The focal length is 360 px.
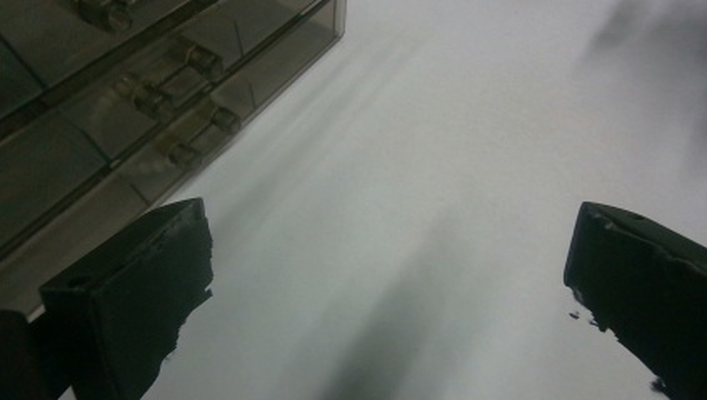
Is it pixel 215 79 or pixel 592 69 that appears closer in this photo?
pixel 215 79

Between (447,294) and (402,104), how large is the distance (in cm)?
10.7

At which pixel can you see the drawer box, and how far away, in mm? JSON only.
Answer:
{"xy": [125, 100], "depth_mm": 121}

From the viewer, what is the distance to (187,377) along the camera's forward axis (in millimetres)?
129

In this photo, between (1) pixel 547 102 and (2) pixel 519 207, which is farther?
(1) pixel 547 102

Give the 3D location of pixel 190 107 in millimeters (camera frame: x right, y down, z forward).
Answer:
(-66, -38, 147)

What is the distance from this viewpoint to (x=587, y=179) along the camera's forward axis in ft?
0.620

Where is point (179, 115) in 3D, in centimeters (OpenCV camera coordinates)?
(-6.9, -3.4, 14.4)

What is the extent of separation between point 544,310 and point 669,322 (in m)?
0.101

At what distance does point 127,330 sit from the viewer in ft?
0.202

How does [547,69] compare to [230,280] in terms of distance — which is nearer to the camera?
[230,280]

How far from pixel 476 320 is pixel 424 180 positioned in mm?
69

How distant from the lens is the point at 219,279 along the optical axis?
14.7cm

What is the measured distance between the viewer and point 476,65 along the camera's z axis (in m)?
0.224

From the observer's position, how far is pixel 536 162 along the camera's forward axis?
7.53 inches

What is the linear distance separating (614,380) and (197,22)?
8.27 inches

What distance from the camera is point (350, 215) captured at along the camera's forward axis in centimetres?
16.7

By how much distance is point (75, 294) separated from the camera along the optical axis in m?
0.055
